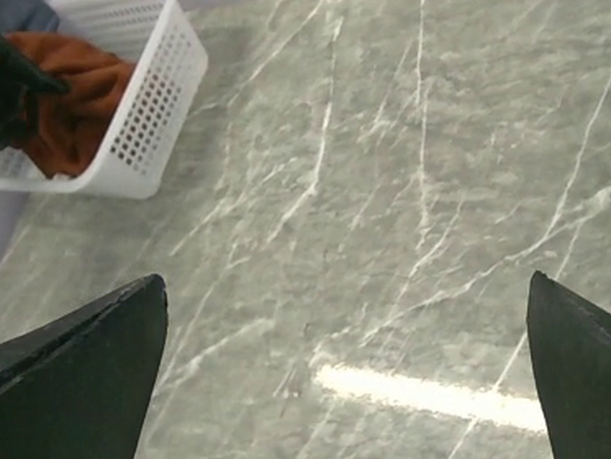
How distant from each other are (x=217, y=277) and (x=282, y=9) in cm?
32.9

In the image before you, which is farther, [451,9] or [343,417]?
[451,9]

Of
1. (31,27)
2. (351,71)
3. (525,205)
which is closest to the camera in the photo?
(525,205)

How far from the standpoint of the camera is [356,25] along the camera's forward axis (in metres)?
0.666

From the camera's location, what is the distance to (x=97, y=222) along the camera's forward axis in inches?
30.89

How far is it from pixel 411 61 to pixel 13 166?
1.859ft

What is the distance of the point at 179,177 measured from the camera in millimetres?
730

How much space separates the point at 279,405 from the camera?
1.760 ft

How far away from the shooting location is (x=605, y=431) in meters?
0.097

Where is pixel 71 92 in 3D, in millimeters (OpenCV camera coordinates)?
(-274, -162, 781)

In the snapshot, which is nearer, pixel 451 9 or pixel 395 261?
pixel 395 261

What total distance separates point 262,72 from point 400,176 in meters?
0.245

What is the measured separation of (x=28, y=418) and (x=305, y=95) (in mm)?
597

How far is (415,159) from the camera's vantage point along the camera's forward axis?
0.556 meters

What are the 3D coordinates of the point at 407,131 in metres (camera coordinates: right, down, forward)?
(0.092, -0.088, 0.573)

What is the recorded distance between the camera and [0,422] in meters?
0.088

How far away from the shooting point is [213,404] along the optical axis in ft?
1.892

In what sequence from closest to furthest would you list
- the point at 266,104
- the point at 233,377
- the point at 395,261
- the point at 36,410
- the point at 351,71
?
the point at 36,410 < the point at 395,261 < the point at 233,377 < the point at 351,71 < the point at 266,104

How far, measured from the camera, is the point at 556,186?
0.471m

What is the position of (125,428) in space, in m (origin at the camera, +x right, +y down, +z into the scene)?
(-0.034, 0.038, 0.128)

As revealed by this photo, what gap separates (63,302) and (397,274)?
0.424 meters

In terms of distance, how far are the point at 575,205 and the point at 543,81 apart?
0.393ft

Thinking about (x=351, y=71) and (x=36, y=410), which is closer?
(x=36, y=410)
